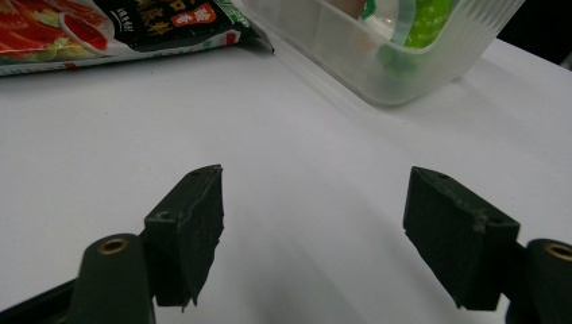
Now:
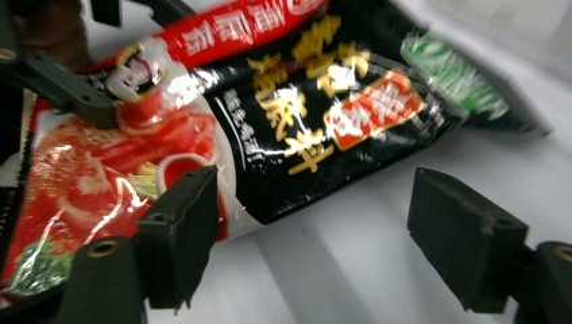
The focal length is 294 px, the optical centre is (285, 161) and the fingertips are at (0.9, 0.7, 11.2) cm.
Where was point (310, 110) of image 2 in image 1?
[164, 14]
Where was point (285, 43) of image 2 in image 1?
out of view
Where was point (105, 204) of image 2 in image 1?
[14, 21]
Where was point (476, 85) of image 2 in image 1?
[238, 14]
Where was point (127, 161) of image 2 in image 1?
[30, 2]
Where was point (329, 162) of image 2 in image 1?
[170, 32]
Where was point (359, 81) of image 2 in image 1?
[191, 7]
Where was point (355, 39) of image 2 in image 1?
out of view
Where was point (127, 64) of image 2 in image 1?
out of view
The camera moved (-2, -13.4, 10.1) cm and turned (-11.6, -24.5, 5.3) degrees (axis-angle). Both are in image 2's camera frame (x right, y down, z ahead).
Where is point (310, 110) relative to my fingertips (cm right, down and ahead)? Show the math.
In image 1: (164, 14)
Lens distortion: small
Corrected for the turn = (164, 14) rotated by (11.6, 24.5, -5.3) degrees = (274, -45)
Shift in y = -45 - 110 = -155 px
Pixels from centre = -45 - 161 = -206 px
Depth = (focal length * move down - pixels from centre * move ahead) / shift = (294 * (-13.4) - (-206) * 10.1) / (-155) = (-3939.6 - (-2080.6)) / (-155) = -1859 / (-155) = 12.0 cm
Right of the camera = (x - centre x) * depth / focal length = (310 - 285) * 12.0 / 294 = 1.0 cm
Down from the camera = (y - centre y) * depth / focal length = (110 - 161) * 12.0 / 294 = -2.1 cm
Offset = (right, down, depth) - fingertips = (1.0, -2.1, 12.0) - (0.9, 0.7, 11.2) = (0.1, -2.8, 0.8) cm
Would closing now pinch that exact spot? no
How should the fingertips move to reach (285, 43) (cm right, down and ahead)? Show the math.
In image 1: out of view, so can't triangulate
Estimated depth ≈ 15.1 cm
Right of the camera = (x - centre x) * depth / focal length = (285 - 285) * 15.1 / 294 = 0.0 cm
Down from the camera = (y - centre y) * depth / focal length = (43 - 161) * 15.1 / 294 = -6.1 cm
Offset = (right, down, depth) - fingertips = (0.0, -6.1, 15.1) - (0.9, 0.7, 11.2) = (-0.9, -6.8, 3.9) cm
Would closing now pinch that exact spot? no
